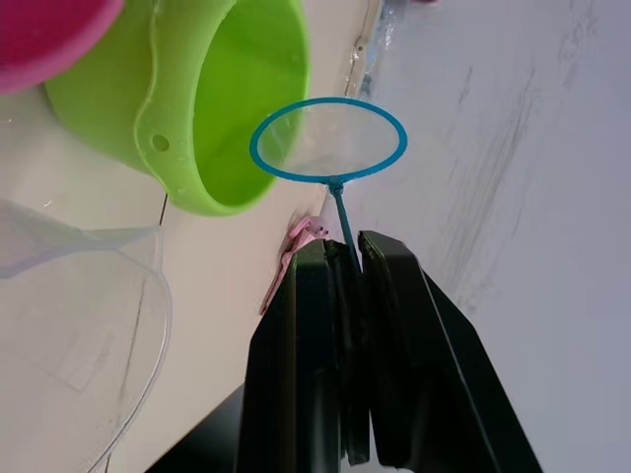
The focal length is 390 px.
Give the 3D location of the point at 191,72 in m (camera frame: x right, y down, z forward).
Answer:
(-0.047, -0.060, 0.144)

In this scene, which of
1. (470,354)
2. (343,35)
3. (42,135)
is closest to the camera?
(470,354)

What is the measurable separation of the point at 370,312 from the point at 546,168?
62.3 centimetres

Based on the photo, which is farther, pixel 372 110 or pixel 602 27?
pixel 602 27

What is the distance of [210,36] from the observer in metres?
0.144

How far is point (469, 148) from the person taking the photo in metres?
0.604

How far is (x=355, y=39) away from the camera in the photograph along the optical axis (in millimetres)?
545

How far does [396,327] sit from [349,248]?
29mm

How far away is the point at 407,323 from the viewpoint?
0.061 metres

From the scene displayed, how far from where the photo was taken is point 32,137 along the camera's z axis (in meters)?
0.192

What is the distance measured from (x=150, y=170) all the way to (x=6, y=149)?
0.262ft

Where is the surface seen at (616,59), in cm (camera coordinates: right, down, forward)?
(42.3, -24.4, 53.7)

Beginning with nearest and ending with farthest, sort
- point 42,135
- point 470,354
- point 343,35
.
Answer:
point 470,354
point 42,135
point 343,35

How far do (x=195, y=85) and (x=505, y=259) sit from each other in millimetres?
595

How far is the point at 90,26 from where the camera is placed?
109 mm

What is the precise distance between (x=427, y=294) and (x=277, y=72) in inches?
7.77

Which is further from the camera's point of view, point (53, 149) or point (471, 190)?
point (471, 190)

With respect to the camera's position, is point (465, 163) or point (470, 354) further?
point (465, 163)

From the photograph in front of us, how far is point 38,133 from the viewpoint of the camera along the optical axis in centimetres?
19.5

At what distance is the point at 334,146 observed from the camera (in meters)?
0.196

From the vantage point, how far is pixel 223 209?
0.205 meters

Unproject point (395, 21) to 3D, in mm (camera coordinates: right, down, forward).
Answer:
(127, -337, 610)

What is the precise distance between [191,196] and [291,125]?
64 millimetres
